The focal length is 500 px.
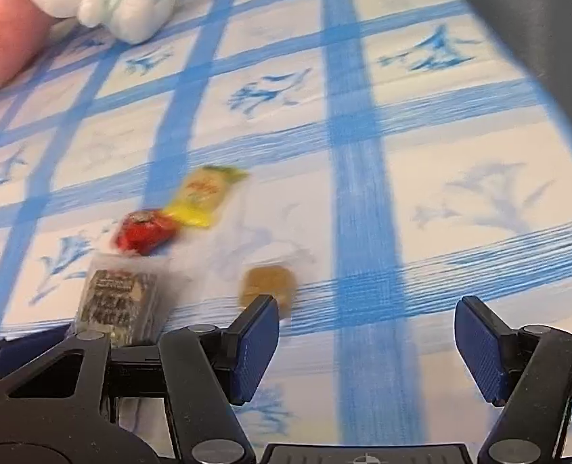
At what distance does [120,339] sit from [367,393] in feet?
0.333

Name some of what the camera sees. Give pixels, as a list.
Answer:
- brown sweet (269,285)

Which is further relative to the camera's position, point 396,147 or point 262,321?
point 396,147

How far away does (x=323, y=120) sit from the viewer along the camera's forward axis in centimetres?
29.1

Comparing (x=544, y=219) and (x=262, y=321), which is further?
(x=544, y=219)

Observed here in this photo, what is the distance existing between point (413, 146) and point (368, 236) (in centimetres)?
6.1

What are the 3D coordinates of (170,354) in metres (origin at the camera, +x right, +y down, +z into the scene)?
(-0.021, 0.022, 0.088)

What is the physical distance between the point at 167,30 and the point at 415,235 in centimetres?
37.0

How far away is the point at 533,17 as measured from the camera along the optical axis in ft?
2.220

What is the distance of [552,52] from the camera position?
30.14 inches

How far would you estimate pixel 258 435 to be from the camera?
0.183 m

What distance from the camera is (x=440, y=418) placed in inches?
6.42

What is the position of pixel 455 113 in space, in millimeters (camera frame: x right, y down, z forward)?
(92, -64, 260)

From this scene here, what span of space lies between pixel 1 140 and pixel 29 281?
223 mm

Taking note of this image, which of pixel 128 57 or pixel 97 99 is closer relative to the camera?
pixel 97 99

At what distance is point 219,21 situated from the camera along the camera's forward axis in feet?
1.455

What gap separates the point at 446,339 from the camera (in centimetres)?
18.2

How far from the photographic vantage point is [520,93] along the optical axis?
0.254m
